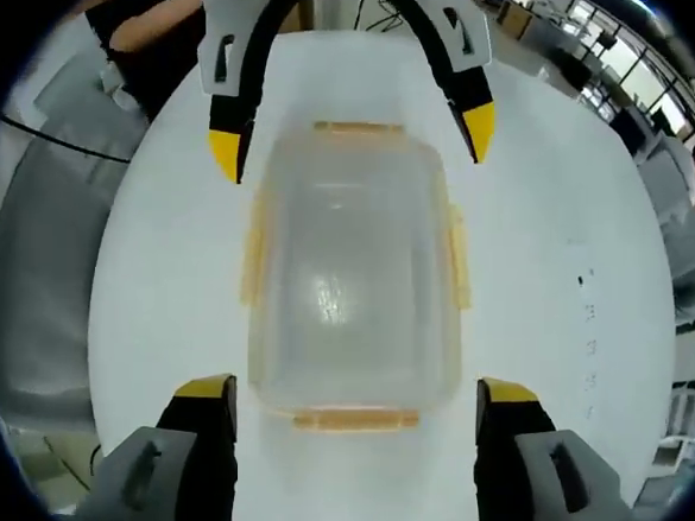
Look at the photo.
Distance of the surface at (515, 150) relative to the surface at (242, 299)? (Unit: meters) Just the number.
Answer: 0.360
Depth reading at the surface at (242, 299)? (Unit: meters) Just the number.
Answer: 0.190
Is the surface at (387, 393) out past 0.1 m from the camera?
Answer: yes
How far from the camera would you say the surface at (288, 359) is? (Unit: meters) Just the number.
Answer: 0.178
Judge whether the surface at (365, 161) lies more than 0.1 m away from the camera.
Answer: yes
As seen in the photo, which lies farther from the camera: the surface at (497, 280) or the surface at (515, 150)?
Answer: surface at (515, 150)
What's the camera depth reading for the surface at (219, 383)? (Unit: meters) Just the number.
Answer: 0.087
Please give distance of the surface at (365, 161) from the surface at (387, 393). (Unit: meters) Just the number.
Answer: 0.208
